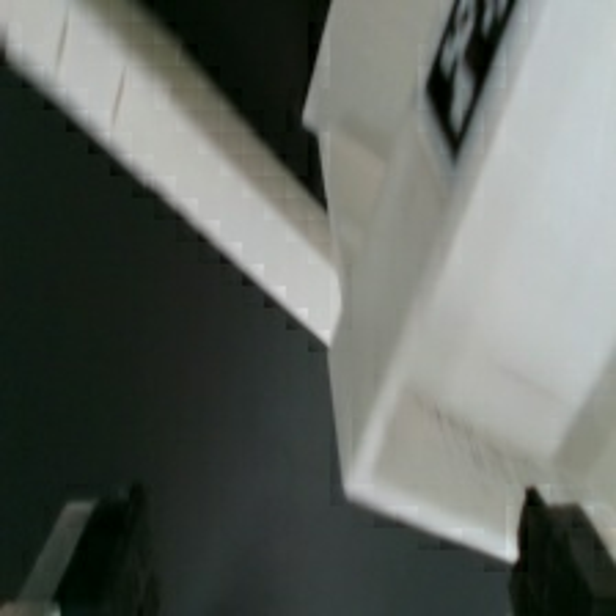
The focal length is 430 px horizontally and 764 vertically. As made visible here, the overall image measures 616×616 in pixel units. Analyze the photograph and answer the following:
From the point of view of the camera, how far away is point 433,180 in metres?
0.09

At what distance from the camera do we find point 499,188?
10.9cm

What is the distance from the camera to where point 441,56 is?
0.09 m

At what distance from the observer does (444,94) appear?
88 millimetres

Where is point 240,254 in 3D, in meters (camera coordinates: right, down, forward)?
(-0.031, -0.012, 0.187)

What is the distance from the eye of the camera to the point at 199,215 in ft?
0.59

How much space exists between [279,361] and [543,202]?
16.0 cm

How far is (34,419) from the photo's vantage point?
0.24 meters

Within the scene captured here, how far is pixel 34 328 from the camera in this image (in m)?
0.22

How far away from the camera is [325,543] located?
11.91 inches

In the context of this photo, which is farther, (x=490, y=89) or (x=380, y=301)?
(x=380, y=301)

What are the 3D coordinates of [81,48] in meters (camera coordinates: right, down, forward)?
(-0.081, -0.051, 0.154)

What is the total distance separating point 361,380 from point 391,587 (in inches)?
9.95

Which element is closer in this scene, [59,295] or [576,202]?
[576,202]

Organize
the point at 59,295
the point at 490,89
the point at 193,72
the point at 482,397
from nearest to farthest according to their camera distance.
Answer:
the point at 490,89 → the point at 482,397 → the point at 193,72 → the point at 59,295

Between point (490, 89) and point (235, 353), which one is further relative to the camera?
point (235, 353)

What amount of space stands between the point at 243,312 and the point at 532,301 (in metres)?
0.15

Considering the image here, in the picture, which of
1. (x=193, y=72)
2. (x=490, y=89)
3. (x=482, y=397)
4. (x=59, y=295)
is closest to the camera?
(x=490, y=89)

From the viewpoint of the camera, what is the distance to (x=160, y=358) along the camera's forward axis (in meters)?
0.24

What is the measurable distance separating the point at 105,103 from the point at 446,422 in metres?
0.13

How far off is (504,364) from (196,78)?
0.14 metres

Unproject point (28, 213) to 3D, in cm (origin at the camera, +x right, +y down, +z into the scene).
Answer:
(-13.2, -2.4, 20.4)

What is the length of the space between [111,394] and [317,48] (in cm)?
15.5
